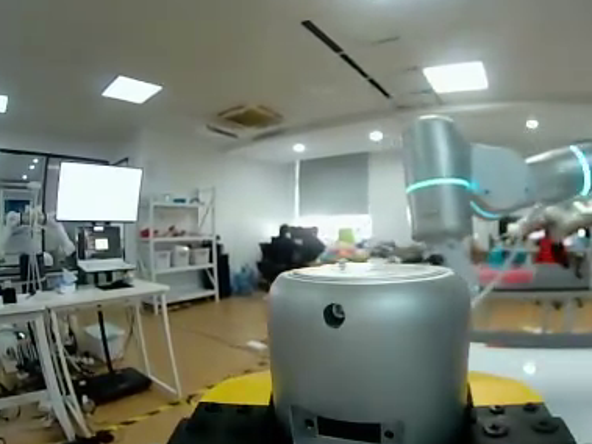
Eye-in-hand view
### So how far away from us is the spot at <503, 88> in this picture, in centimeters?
291.8 cm

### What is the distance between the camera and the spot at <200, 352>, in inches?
108.7 in

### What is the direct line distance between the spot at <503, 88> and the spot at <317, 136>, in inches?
108.8 in

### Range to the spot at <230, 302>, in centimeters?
488.8 cm

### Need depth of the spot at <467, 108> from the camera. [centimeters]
346.3 cm

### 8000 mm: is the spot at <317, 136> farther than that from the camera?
No

